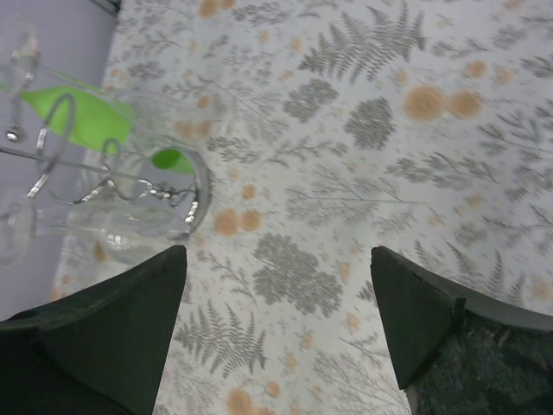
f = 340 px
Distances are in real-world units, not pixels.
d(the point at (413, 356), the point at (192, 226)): 17.0 inches.
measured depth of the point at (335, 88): 16.6 inches.
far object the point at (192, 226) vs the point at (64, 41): The point at (64, 41).
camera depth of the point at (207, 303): 18.8 inches.
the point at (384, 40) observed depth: 15.6 inches.
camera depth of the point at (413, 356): 4.0 inches.
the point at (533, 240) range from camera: 12.1 inches.
